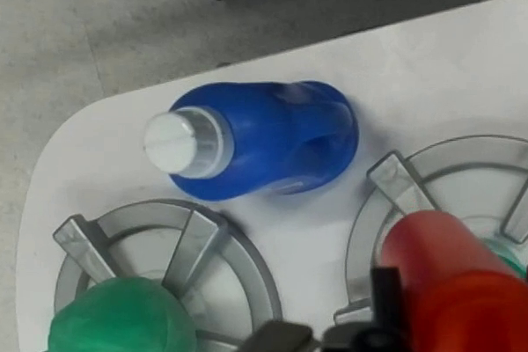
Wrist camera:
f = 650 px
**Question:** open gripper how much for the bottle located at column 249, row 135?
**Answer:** Approximately 4.1 centimeters.

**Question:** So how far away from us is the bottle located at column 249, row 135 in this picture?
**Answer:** The depth is 23.4 centimeters.

